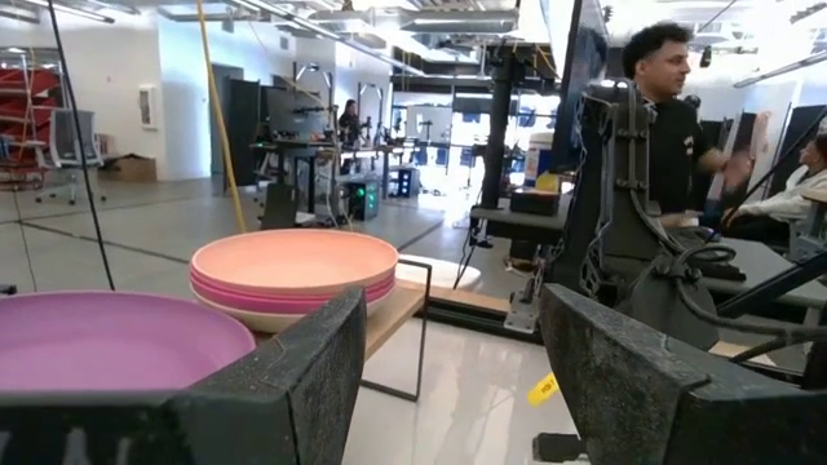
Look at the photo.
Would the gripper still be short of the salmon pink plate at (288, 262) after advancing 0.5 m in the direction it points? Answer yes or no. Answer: no
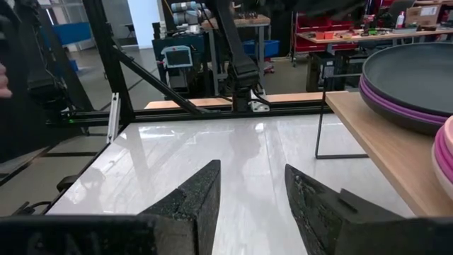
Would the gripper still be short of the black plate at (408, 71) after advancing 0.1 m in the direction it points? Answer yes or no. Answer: yes
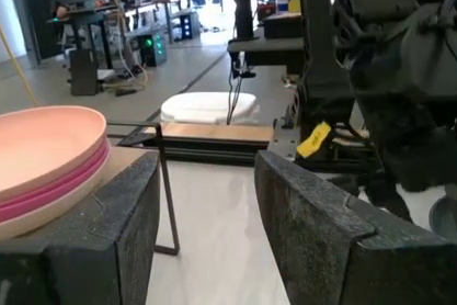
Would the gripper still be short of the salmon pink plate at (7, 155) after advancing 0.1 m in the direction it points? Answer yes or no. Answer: yes
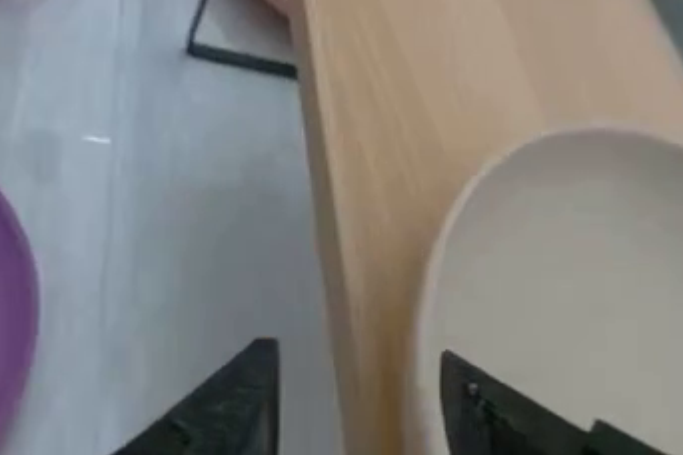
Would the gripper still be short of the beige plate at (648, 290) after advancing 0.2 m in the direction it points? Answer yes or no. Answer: no
